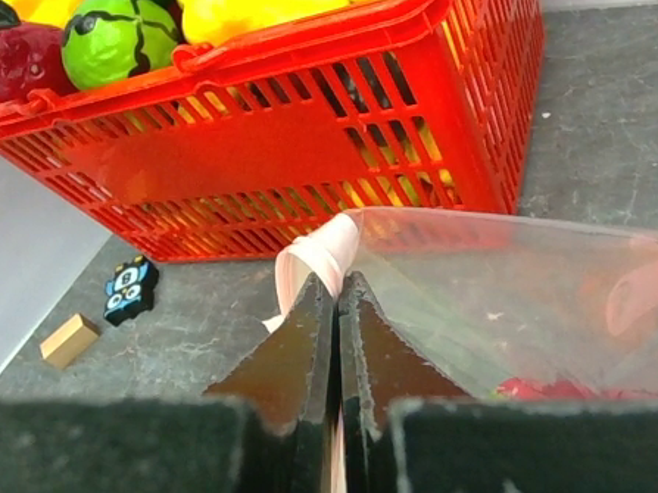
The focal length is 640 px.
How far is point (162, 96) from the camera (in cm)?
39.5
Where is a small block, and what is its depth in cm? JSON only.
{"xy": [64, 346], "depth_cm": 62.7}
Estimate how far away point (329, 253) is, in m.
0.140
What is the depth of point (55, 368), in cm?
64.0
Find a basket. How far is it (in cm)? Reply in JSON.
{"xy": [358, 108], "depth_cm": 37.9}
